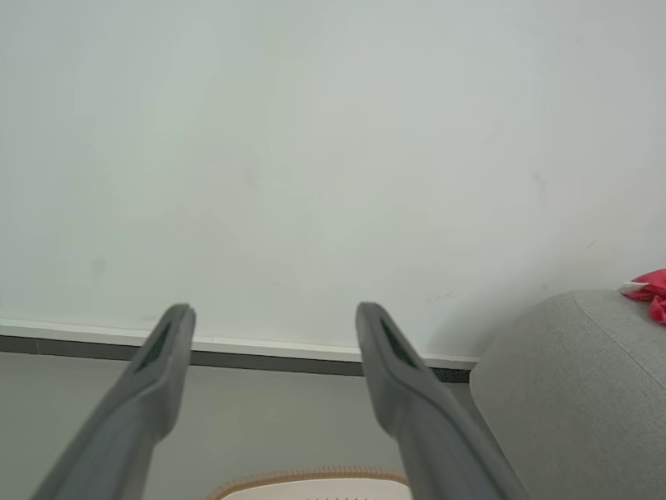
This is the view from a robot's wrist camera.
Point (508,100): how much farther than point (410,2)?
0.093 meters
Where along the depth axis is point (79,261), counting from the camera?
0.552 meters
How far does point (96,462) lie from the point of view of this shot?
0.056 meters
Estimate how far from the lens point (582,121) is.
0.636 meters
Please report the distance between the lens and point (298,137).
0.544 meters
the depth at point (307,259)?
0.647 meters
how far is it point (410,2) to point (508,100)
0.191 meters
